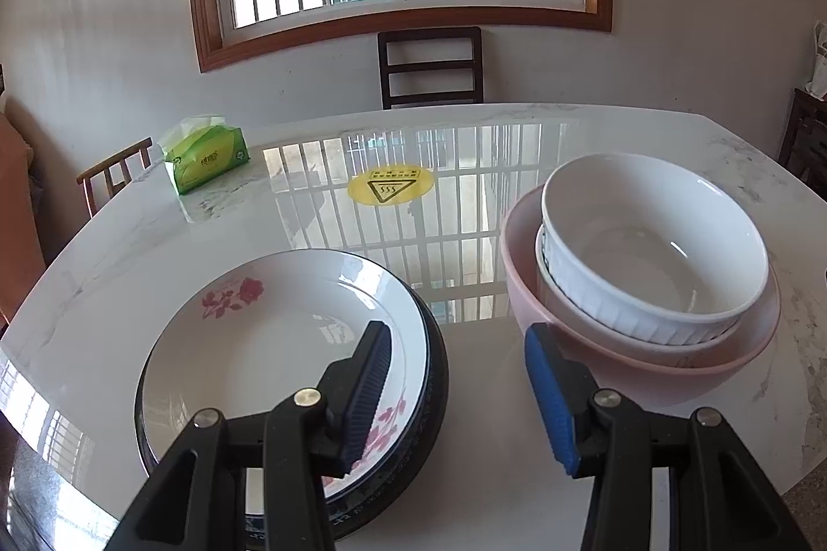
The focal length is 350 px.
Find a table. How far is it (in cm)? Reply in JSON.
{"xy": [492, 413], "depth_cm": 16.8}
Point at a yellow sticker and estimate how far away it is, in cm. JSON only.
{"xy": [390, 184], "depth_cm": 38.5}
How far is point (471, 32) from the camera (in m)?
1.02
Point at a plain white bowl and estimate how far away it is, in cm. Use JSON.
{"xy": [579, 303], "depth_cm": 11.9}
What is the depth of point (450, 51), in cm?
107.3
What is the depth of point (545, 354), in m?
0.10
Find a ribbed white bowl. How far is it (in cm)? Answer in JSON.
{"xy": [654, 251], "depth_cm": 17.9}
